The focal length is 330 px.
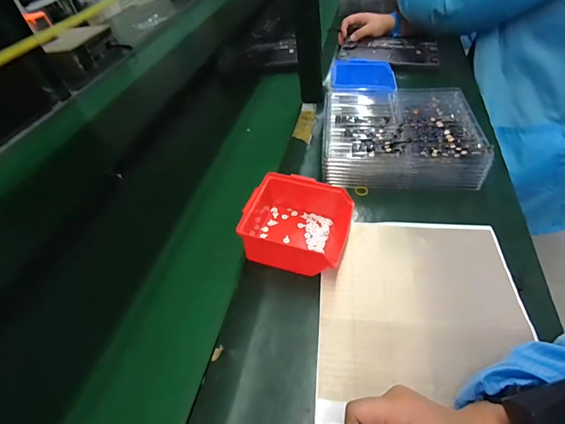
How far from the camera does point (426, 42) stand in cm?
92.5

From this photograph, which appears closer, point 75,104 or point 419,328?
point 419,328

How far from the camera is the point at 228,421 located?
342 millimetres

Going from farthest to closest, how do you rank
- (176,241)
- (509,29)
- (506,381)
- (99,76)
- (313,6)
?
(99,76)
(509,29)
(313,6)
(176,241)
(506,381)

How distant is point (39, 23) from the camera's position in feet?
3.631

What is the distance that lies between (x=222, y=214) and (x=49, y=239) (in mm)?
464

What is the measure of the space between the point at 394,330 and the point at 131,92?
934 millimetres

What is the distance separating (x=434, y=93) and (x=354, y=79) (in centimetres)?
17.7

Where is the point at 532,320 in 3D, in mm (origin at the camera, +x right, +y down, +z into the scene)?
(297, 129, 386)

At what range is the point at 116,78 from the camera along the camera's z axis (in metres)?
1.139

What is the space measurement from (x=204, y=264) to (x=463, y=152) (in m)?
0.434

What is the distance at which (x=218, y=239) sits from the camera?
1.816ft

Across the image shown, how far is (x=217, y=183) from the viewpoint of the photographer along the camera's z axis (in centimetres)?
65.5

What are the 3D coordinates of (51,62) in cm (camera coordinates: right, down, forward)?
(-60.2, -38.9, 89.4)

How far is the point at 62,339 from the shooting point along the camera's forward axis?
73.5cm

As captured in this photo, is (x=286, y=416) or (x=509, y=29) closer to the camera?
(x=286, y=416)

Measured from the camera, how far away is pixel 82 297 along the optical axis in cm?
80.3

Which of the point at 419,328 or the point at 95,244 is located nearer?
the point at 419,328

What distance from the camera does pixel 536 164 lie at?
2.541 ft

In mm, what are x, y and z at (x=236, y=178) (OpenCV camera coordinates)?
(-90, -66, 664)

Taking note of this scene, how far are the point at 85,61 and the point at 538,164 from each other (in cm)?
127.6

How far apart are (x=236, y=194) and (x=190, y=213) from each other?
0.094 meters

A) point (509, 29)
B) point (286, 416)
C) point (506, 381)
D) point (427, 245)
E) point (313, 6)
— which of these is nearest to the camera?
point (506, 381)
